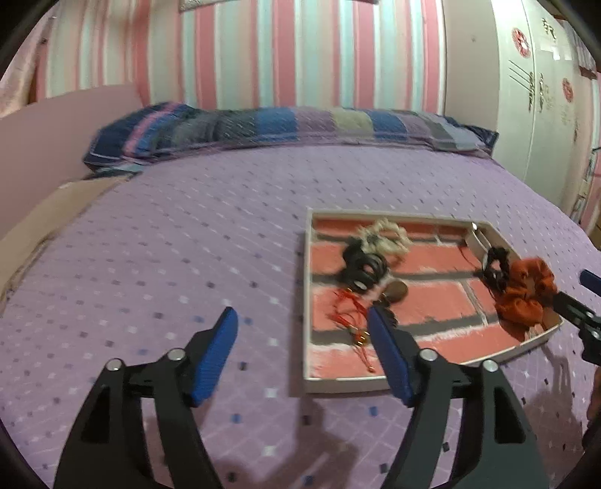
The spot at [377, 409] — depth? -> I'd say 14.0 centimetres.
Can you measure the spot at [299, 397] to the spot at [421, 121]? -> That's roughly 123.3 centimetres.
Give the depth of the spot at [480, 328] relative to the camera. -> The camera is 18.8 centimetres from the spot at [480, 328].
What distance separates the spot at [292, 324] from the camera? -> Close to 21.5 centimetres.
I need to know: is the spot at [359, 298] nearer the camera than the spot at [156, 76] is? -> yes
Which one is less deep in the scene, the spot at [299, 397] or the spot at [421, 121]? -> Closer: the spot at [299, 397]
